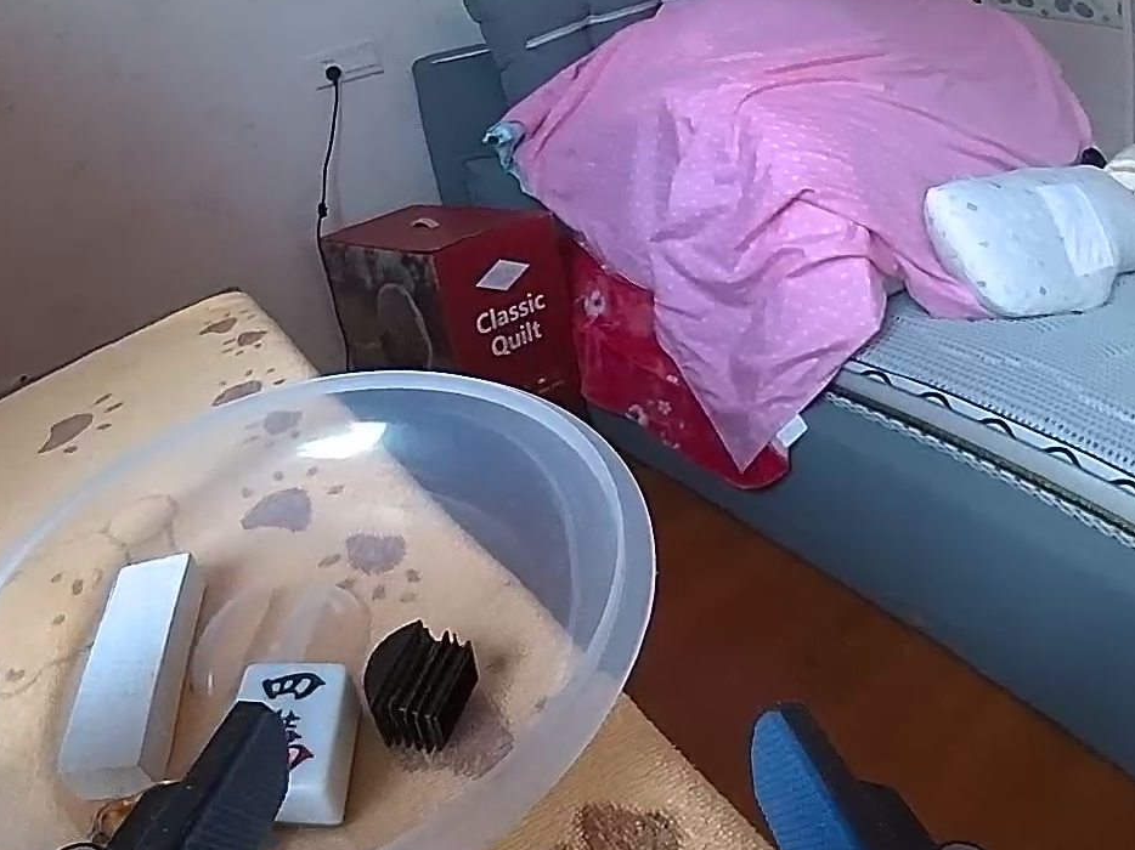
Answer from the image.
Prompt: Quick check: width of the black ribbed block?
Response: About 27 mm.

Prompt: Depth reading at the black ribbed block?
Response: About 179 mm.

